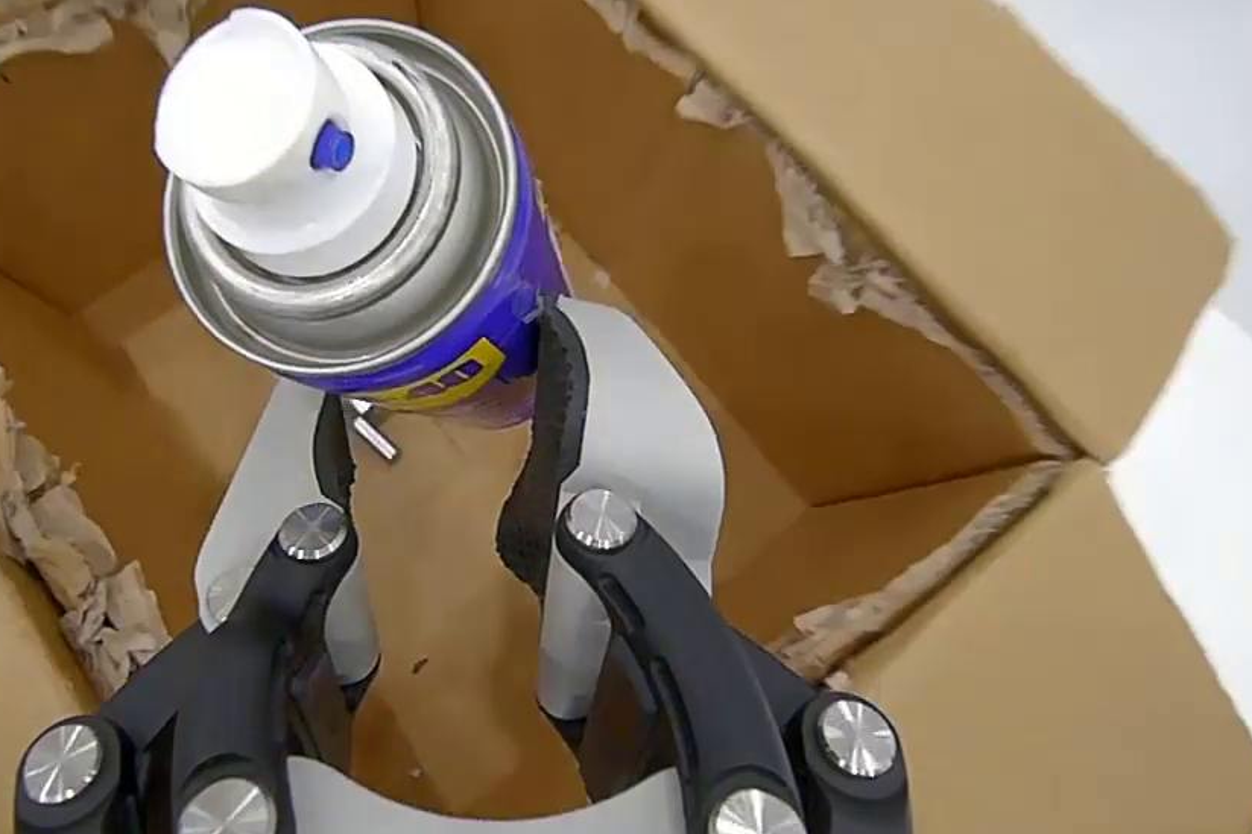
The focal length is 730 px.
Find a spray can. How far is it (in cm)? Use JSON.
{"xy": [356, 225], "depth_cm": 7.9}
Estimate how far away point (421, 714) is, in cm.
30.5
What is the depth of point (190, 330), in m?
0.35
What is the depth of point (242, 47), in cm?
7.2
